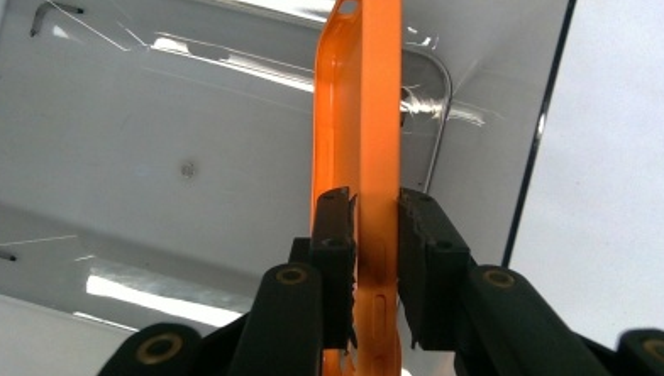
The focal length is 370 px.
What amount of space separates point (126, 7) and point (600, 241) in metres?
0.253

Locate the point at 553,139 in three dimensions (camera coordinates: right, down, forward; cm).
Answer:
(10.3, -2.3, 17.0)

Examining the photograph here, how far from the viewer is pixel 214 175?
0.582ft

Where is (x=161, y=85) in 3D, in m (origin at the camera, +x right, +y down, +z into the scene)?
(-0.083, -0.050, 0.180)

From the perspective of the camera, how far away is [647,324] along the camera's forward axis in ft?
0.540

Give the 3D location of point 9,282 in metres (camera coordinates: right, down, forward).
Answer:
(-0.158, 0.046, 0.181)

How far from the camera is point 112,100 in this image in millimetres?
181

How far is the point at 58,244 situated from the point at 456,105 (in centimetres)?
20.3

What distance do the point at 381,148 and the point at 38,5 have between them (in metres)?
0.205

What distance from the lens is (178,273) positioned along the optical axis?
0.177 metres

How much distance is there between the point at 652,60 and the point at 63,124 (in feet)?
0.925

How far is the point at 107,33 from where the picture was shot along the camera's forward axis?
18.2 cm

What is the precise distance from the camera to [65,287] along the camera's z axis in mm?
180

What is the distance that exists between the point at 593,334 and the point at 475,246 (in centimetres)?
6.8

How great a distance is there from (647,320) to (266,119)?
0.654ft

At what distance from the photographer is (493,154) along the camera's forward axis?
0.561ft

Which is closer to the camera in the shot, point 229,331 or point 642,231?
point 229,331

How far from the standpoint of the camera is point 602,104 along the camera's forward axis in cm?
16.8

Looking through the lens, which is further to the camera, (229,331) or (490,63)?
(490,63)

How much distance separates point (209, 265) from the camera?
176 mm
